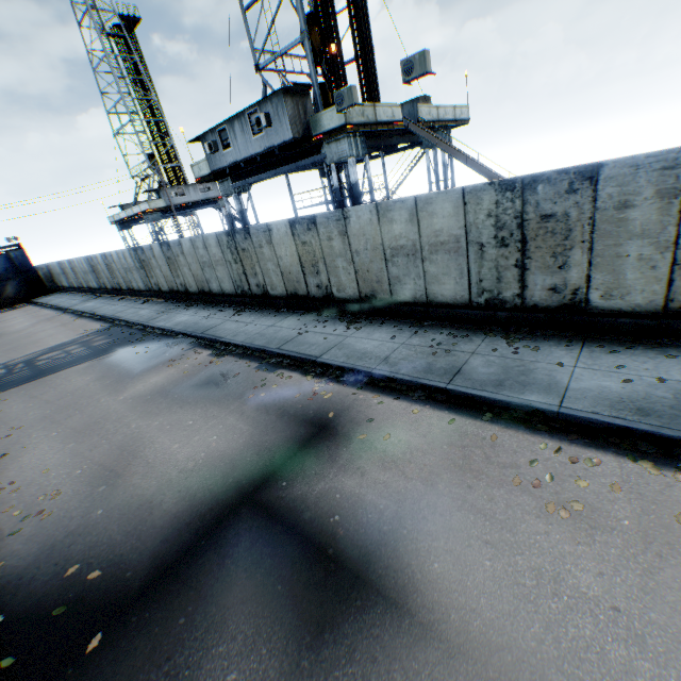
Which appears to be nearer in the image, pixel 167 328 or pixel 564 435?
pixel 564 435

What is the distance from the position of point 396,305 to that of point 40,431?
10.5m

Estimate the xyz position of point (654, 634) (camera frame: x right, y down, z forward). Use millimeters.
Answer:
(2832, 2650, 3066)

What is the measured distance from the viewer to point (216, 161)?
18.2 m

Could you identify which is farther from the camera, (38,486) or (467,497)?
(38,486)

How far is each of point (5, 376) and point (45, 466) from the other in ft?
34.7

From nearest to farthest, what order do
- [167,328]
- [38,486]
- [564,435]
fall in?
[564,435] < [38,486] < [167,328]

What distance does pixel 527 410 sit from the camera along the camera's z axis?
5.90m

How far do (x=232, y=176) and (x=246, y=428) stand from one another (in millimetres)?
17621

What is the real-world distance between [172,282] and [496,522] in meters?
20.4

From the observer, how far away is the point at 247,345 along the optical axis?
37.0 ft

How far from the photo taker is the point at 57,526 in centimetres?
588

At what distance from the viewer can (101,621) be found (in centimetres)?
423

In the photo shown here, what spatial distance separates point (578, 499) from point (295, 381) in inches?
243

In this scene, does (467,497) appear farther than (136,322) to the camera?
No

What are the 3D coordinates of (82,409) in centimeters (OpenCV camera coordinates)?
(-757, 201, 998)

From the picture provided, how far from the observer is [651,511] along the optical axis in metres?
4.03

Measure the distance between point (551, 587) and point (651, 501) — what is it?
1786mm

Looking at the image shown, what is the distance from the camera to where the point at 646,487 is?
14.1 ft

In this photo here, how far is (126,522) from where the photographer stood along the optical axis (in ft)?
18.4

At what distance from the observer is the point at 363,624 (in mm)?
3617

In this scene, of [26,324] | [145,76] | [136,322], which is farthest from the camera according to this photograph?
[145,76]

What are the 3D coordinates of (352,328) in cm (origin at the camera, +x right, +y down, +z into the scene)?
(38, -38, 1066)
